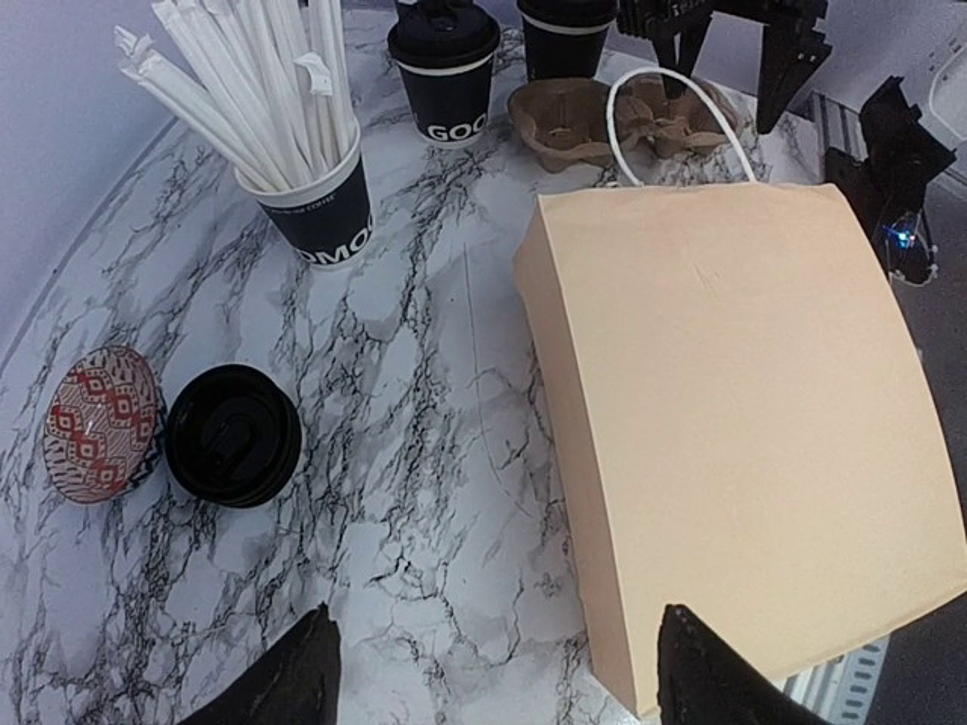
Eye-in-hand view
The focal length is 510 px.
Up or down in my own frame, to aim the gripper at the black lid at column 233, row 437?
Down.
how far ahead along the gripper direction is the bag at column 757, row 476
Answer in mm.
Approx. 108 millimetres.
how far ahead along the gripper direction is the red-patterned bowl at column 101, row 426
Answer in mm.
Approx. 212 millimetres.
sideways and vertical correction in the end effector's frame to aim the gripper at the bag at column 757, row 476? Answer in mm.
119 millimetres to the right, 43 millimetres down.
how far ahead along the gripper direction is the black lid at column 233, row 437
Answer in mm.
Approx. 196 millimetres.
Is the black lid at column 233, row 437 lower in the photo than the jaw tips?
No.
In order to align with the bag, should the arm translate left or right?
Right.
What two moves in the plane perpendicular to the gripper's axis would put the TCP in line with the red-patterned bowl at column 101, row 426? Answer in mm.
312 millimetres to the left, 86 millimetres down.
